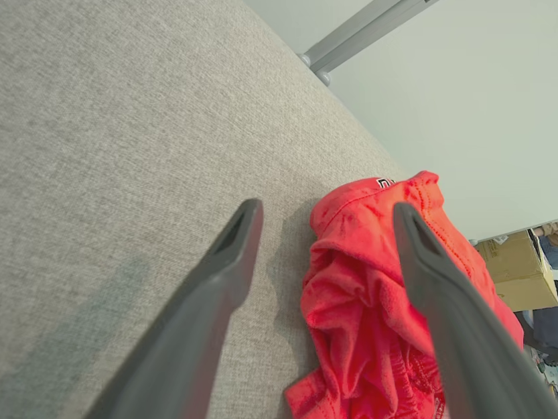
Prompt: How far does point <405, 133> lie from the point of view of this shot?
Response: approx. 29.3 inches

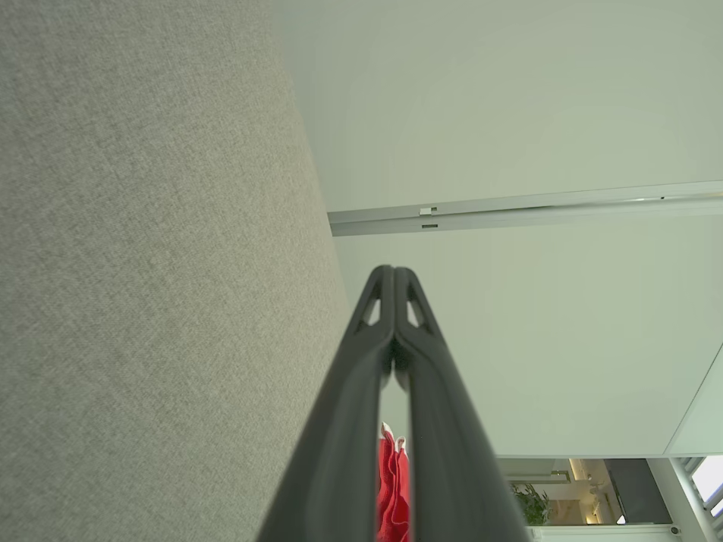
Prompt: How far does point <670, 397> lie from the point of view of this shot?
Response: approx. 38.9 inches

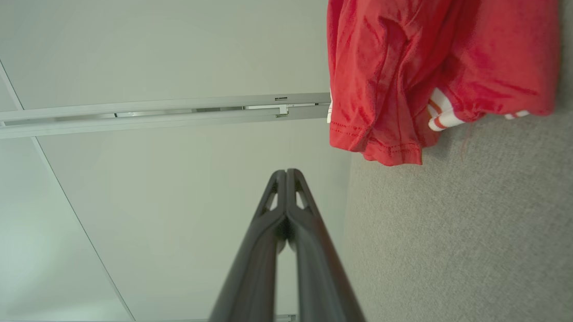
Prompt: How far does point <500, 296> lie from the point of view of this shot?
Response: approx. 5.8 inches

